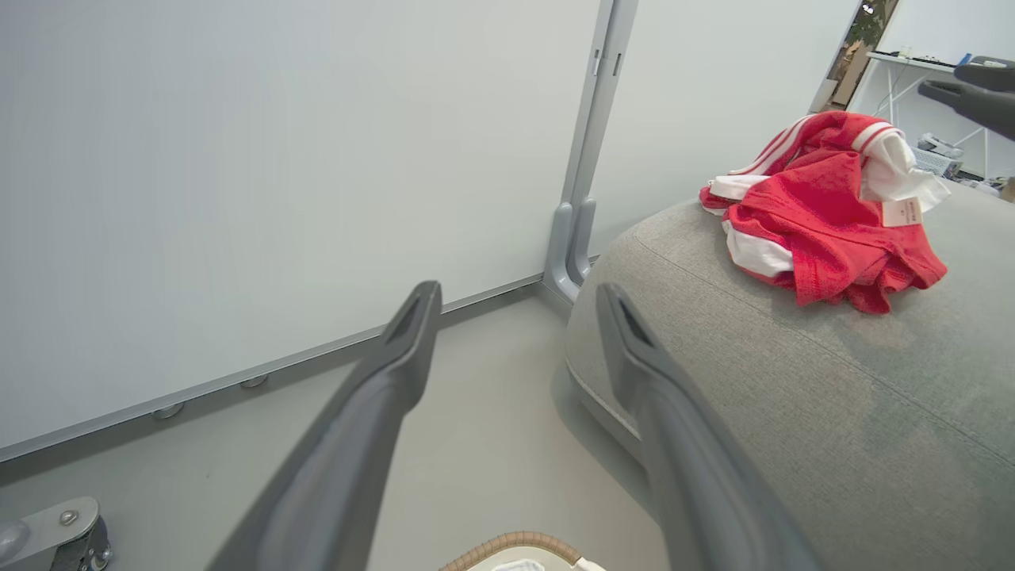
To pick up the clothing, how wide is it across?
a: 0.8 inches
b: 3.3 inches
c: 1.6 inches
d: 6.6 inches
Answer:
d: 6.6 inches
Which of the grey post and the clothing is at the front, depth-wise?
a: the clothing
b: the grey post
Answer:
a: the clothing
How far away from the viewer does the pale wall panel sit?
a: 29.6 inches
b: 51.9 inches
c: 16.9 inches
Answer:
c: 16.9 inches
